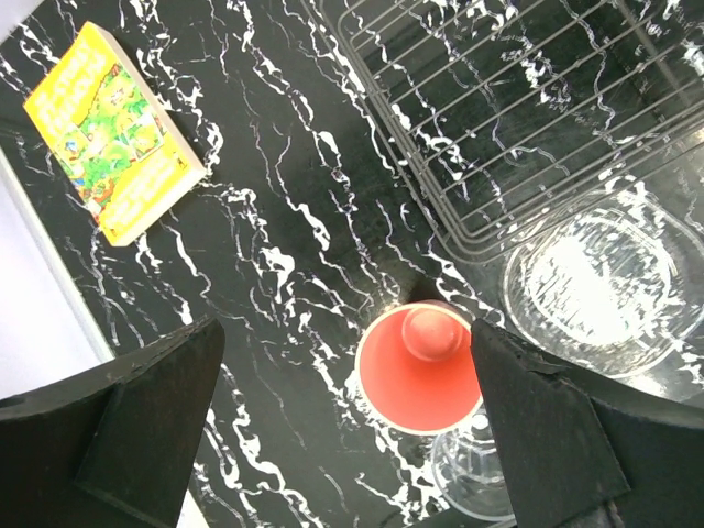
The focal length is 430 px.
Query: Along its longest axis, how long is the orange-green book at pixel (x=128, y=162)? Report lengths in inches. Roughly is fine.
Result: 8 in.
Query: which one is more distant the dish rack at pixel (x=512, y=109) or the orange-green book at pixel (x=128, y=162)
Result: The orange-green book.
